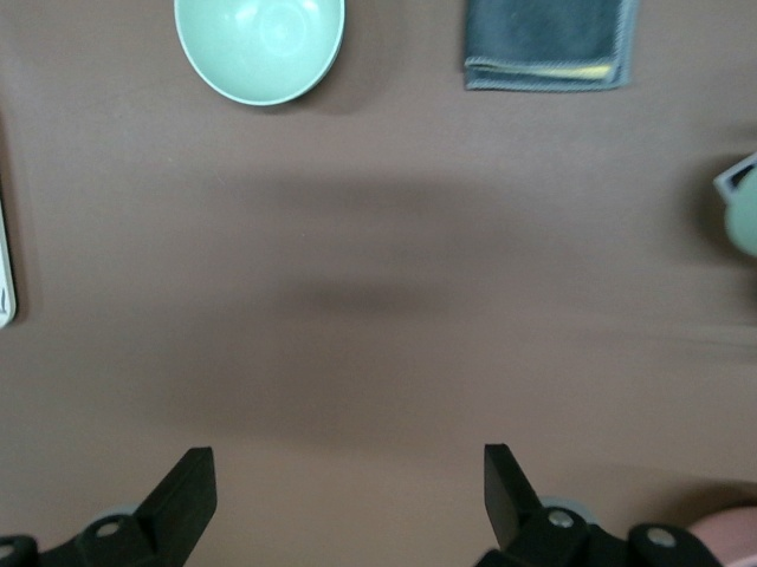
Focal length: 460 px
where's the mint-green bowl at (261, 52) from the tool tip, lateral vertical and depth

3.5 in left, 9.2 in up and 10.2 in forward

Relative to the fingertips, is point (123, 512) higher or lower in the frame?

lower

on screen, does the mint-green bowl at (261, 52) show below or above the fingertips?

above

